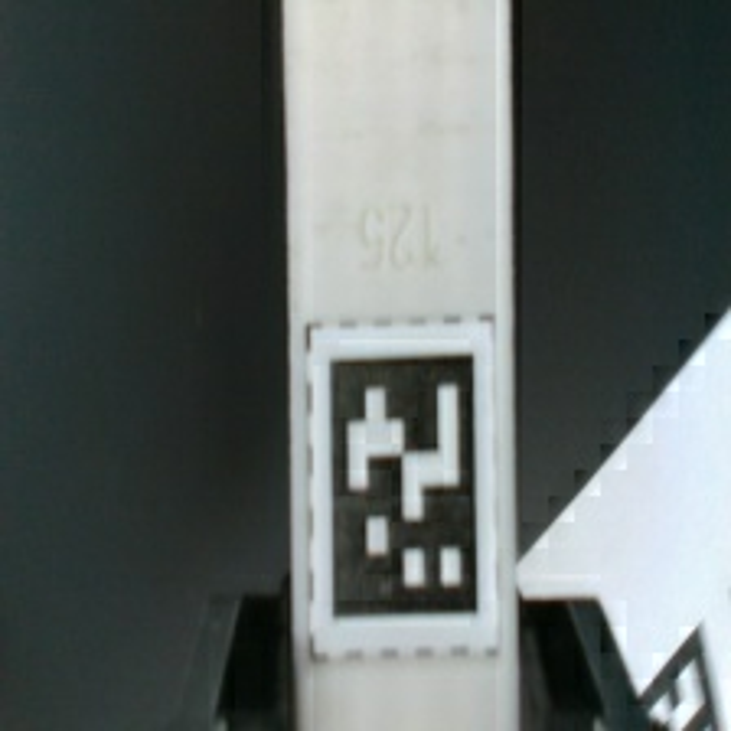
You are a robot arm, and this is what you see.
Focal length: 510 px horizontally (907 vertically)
* **distance camera to the surface at 262,76:** 141 millimetres
* **the surface at 690,272 distance from viewpoint:** 174 millimetres
* **closer to viewer the surface at 210,396 vs the surface at 611,432:** the surface at 210,396
* **straight-line distance the surface at 190,34 to the surface at 210,396:** 55 millimetres
* **viewer distance to the surface at 190,34:** 136 millimetres
